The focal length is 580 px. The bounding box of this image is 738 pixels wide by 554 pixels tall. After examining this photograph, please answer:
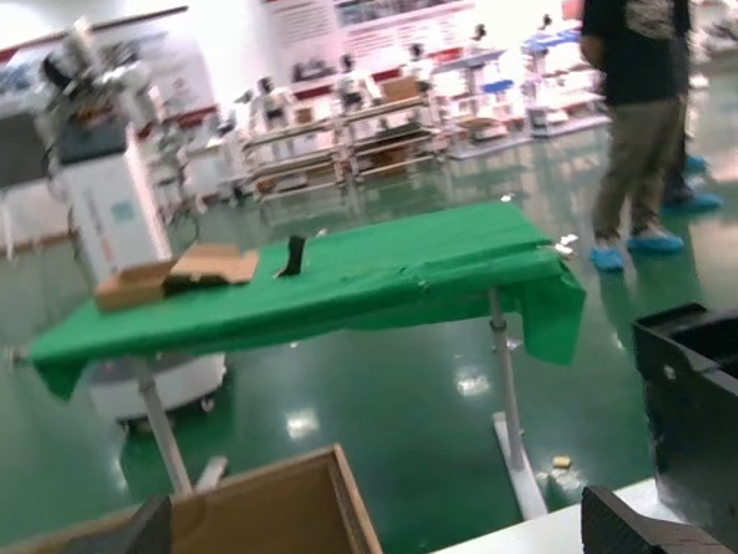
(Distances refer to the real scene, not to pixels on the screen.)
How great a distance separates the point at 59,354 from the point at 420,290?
79.1cm

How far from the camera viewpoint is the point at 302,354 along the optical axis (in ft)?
8.678

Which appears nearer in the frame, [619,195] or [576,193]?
[619,195]

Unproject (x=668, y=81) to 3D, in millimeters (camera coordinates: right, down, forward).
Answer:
(1247, -817, 2454)

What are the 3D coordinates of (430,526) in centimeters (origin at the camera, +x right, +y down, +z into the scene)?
(15.7, 64.3, 151.9)

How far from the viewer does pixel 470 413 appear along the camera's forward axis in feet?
6.442

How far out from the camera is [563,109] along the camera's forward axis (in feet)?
20.957

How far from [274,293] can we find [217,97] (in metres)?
5.248

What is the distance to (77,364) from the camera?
1.253 metres

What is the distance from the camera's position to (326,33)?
593.0 centimetres

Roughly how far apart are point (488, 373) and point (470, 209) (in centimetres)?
81.7

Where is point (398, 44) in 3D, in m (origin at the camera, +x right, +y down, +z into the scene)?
(0.311, -2.482, 6.124)

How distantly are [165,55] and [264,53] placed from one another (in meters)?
1.017

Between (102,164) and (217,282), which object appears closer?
(217,282)

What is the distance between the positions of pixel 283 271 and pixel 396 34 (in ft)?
17.565

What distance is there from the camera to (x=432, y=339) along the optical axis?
253.3 centimetres

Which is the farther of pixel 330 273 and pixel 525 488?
pixel 525 488

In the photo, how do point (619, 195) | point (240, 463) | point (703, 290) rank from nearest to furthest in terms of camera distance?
point (240, 463), point (703, 290), point (619, 195)

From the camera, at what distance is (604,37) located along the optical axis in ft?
7.991

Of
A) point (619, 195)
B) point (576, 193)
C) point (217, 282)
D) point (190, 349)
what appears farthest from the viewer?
point (576, 193)

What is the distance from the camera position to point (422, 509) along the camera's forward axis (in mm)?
1592

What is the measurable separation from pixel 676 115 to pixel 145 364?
2.384 meters

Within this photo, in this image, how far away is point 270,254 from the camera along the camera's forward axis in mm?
1626
